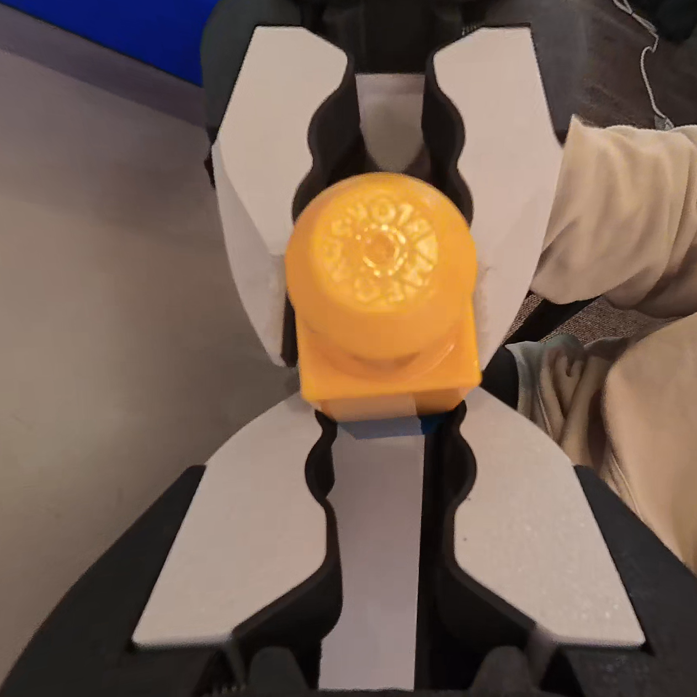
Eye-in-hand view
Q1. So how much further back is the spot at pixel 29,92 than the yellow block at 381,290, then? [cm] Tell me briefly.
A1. Estimated 21.9 cm.

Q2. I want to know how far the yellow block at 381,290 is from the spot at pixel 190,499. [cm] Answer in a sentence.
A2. That's roughly 5.5 cm.

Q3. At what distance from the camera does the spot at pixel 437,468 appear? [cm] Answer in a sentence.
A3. Its depth is about 30.9 cm.

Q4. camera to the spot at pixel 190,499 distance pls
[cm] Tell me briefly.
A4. About 8.5 cm.

